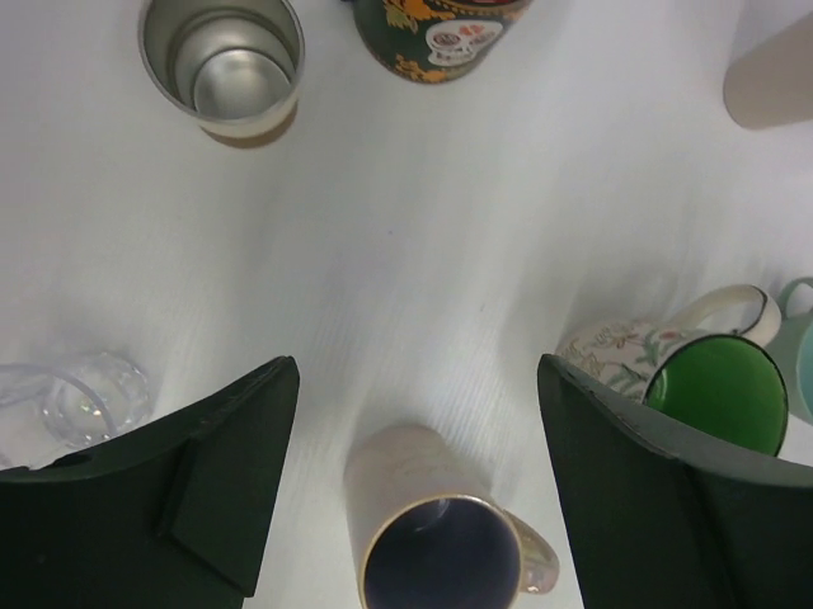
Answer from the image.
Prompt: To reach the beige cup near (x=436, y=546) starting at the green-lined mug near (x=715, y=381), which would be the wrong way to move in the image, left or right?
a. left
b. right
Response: b

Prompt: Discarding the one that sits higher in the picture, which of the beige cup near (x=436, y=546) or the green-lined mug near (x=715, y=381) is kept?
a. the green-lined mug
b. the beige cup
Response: b

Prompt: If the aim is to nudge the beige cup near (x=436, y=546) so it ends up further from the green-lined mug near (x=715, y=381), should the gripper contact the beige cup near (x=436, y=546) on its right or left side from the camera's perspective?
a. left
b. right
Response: b

